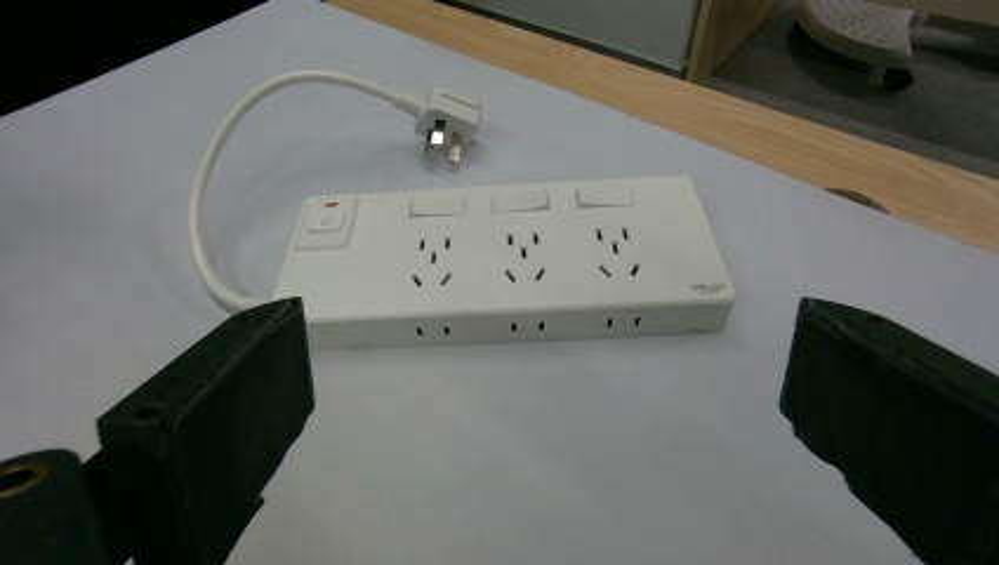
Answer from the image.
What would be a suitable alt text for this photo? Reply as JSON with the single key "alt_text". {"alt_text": "A white power strip with its cord and plug on a pale tabletop, seen between dark gripper jaws"}
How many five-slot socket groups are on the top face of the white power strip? There are three five-slot socket groups on the top face.
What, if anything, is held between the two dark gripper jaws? Nothing
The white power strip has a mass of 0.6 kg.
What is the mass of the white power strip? 0.6 kg
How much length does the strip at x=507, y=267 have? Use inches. around 8.4 in
